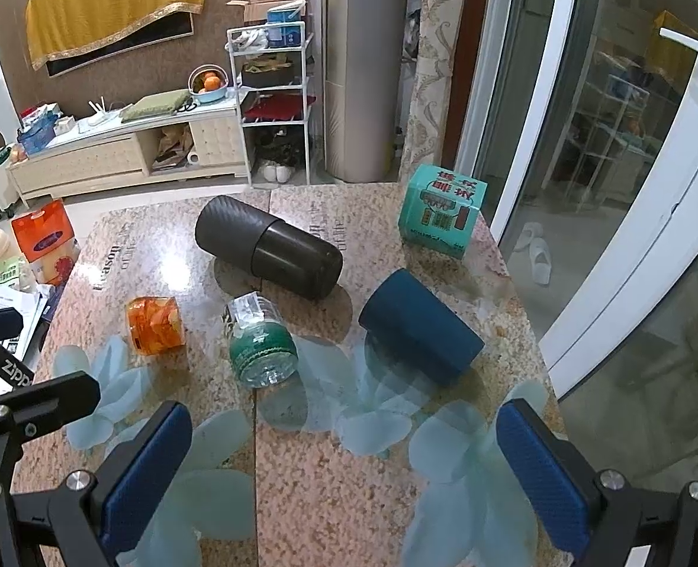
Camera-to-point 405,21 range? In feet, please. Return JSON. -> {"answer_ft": 4.2}
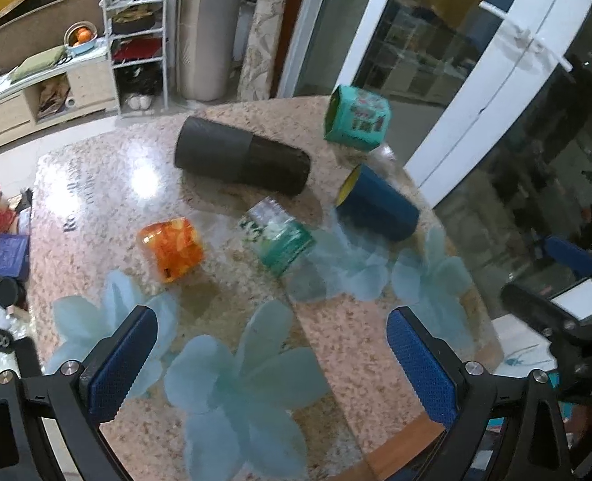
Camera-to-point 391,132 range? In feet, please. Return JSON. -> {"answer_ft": 6.2}
